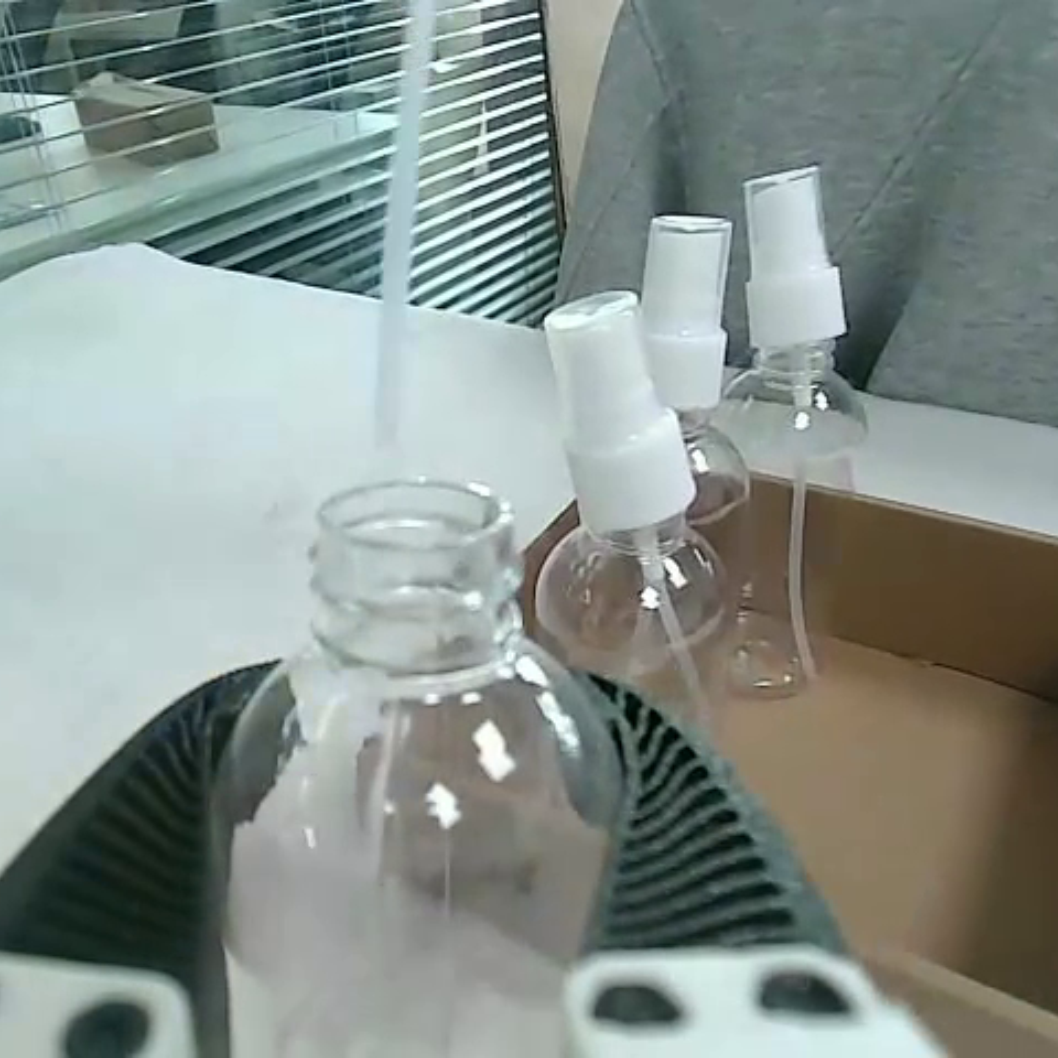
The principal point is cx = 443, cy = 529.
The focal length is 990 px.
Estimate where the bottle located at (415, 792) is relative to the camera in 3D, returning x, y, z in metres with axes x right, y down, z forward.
-0.003, 0.026, 0.099
